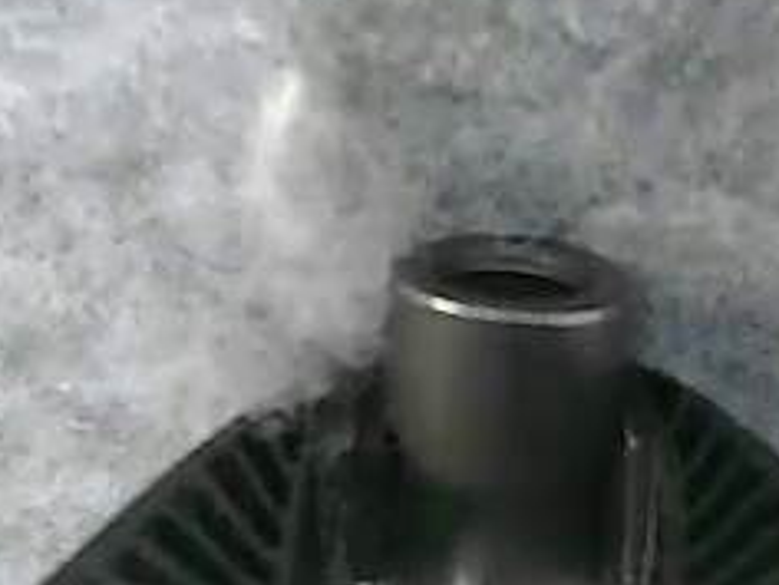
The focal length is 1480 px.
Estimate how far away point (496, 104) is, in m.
0.113
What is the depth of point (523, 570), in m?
0.110
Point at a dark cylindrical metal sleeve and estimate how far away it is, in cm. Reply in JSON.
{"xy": [509, 328], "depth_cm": 10.4}
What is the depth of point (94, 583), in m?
0.095
